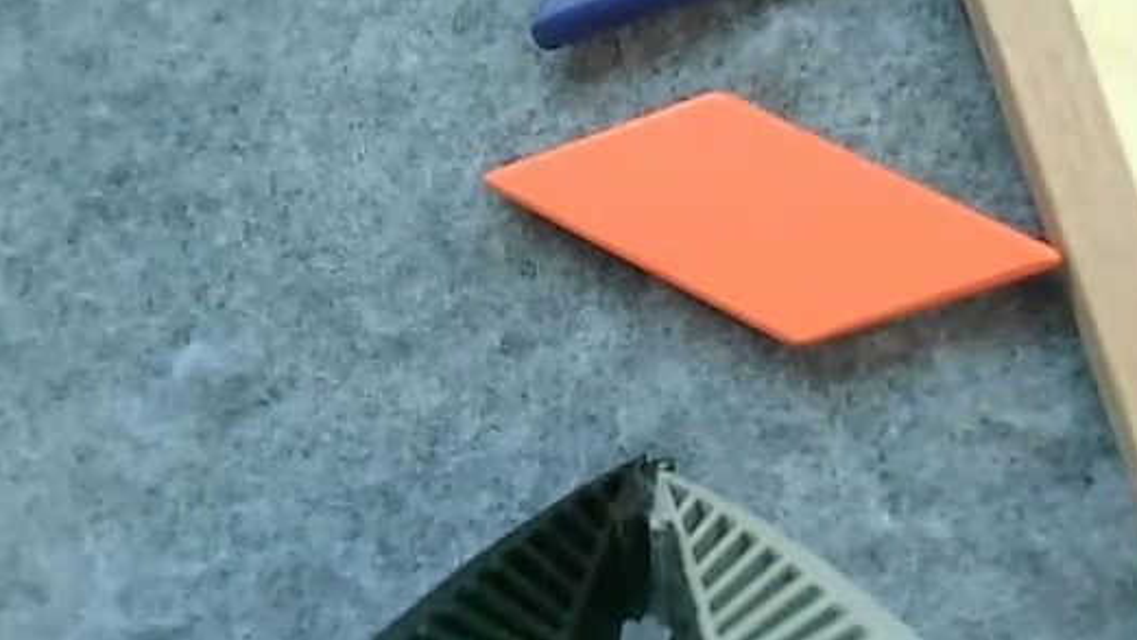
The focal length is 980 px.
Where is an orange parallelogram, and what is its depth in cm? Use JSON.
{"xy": [773, 223], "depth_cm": 12.4}
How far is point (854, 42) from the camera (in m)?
0.132
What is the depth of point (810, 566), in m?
0.103
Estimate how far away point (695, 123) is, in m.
0.126
